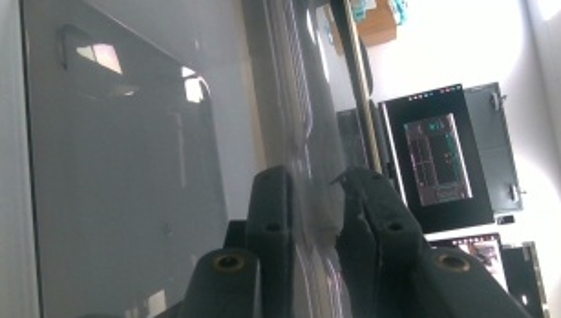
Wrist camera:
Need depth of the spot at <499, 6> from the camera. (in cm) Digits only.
388
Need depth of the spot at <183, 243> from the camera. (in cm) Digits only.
24
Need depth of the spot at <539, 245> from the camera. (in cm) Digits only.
370
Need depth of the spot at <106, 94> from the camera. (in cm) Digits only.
20
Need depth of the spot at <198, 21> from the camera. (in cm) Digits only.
32
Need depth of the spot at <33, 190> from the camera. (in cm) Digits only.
15
